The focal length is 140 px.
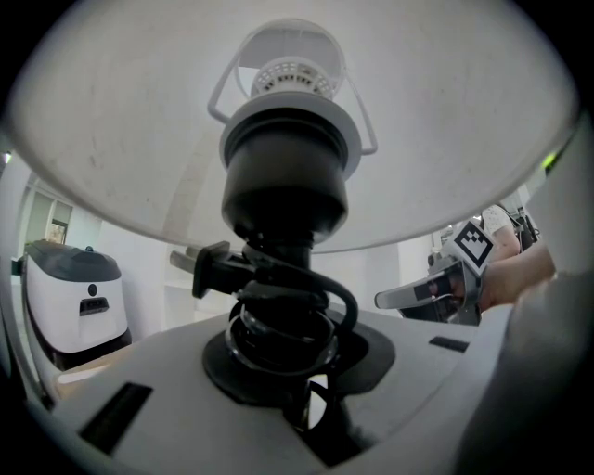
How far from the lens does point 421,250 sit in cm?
91.5

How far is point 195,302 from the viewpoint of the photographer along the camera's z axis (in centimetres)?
60.4

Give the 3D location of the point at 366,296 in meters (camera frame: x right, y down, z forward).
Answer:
(0.411, 0.353, 0.739)

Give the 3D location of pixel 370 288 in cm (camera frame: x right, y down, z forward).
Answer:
(42.0, 29.6, 71.0)

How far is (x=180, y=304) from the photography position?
47.6cm

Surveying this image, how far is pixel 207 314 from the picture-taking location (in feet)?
1.993

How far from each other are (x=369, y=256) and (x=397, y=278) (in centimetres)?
22.2

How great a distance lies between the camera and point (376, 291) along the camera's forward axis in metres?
0.669

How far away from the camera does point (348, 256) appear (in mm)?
786

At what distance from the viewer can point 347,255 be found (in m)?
0.786

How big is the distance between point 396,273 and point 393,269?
0.024 meters

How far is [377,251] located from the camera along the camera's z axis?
69.5 centimetres

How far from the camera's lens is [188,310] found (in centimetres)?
53.7

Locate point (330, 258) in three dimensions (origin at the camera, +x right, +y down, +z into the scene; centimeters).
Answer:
(19.4, 12.2, 76.9)

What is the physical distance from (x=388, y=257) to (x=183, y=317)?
3.326 ft
